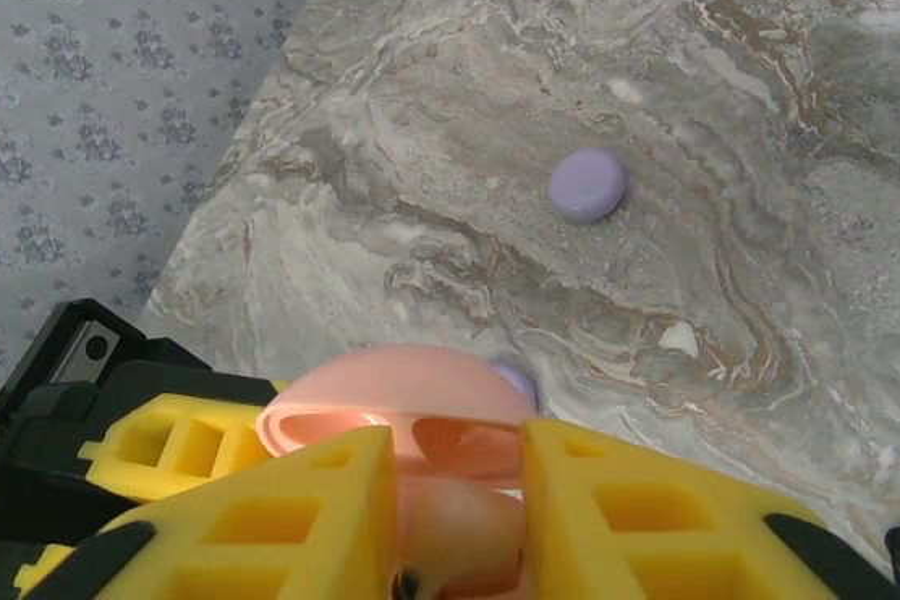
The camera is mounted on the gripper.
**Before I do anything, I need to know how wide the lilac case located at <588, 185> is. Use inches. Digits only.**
1.9

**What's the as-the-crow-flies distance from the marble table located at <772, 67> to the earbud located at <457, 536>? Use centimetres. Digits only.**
37.9

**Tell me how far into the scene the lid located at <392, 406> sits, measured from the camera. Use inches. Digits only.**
3.7

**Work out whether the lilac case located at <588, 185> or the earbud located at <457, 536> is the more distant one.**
lilac case

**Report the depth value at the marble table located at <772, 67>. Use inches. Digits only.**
15.2

